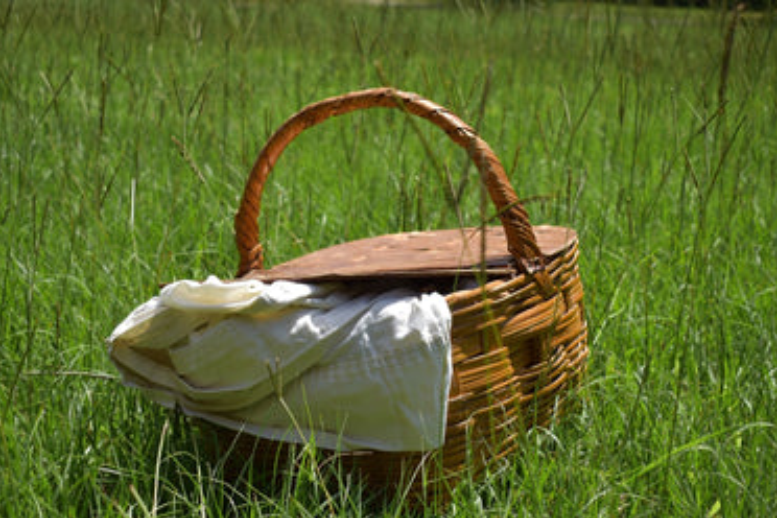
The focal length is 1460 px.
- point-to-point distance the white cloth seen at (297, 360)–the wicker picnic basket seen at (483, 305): 0.2 metres.
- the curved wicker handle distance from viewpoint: 1.5 metres.
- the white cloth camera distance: 1.3 metres.
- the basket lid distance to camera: 1.5 metres.
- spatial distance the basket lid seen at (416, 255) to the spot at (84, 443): 0.4 metres.
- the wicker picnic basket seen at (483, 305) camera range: 1.3 metres.
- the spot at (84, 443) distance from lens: 1.4 metres.
